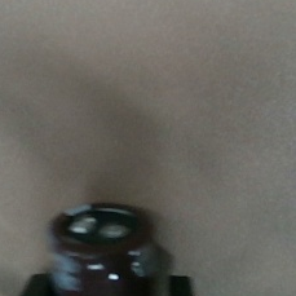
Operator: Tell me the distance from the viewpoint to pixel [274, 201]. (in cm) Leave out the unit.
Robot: 15.6
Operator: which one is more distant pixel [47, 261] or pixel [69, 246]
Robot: pixel [47, 261]
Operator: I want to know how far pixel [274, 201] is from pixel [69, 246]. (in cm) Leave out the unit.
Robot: 6.4
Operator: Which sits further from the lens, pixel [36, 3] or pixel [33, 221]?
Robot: pixel [33, 221]
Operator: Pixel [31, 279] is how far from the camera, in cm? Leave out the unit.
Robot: 15.9
